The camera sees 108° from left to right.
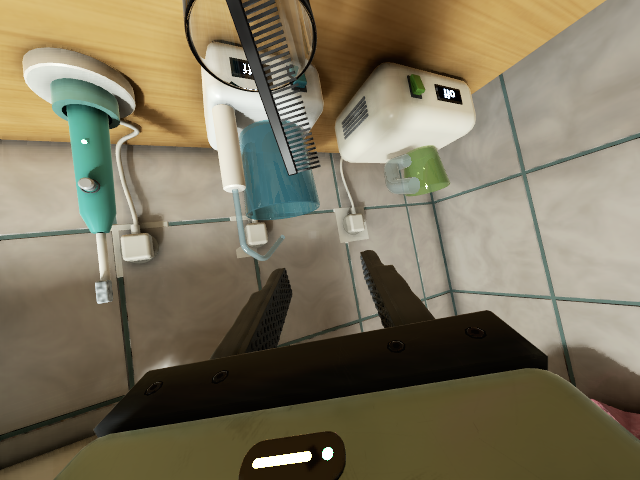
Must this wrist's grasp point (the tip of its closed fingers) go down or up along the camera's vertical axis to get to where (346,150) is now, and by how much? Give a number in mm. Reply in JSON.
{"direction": "up", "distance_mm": 169}

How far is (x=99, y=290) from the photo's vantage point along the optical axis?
0.740 feet

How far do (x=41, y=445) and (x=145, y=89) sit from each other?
468 millimetres

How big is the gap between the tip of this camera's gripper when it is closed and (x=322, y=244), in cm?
31.6

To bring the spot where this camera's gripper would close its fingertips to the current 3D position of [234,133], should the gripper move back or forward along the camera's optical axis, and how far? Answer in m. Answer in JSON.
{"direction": "forward", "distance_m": 0.049}

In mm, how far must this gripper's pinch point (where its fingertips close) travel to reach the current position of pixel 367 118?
235

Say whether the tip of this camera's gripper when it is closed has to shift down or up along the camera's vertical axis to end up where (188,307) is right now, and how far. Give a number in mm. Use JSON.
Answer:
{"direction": "down", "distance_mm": 85}

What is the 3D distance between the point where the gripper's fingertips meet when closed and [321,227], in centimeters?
32.4

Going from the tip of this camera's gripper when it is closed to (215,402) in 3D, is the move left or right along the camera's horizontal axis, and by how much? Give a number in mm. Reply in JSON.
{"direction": "left", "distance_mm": 30}

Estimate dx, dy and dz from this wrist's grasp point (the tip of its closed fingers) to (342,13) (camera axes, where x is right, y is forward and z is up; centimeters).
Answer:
(1.8, 4.4, 24.9)

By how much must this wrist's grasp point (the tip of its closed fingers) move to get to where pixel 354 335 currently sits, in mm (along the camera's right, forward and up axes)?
(6, -113, -2)

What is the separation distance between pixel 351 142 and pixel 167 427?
1.193 feet

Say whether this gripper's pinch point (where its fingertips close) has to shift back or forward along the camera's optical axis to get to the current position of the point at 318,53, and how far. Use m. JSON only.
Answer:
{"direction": "forward", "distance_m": 0.084}

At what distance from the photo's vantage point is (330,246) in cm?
50.6

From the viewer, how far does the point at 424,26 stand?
257 mm

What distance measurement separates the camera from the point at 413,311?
0.302 feet

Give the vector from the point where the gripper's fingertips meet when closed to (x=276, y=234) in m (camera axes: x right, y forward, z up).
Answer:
(-0.091, 0.277, 0.038)

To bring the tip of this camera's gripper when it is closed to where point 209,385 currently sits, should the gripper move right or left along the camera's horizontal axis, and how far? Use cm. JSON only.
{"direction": "left", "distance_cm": 3.5}

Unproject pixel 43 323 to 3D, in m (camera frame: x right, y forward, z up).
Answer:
(-0.373, 0.313, -0.113)

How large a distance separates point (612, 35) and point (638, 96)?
103mm
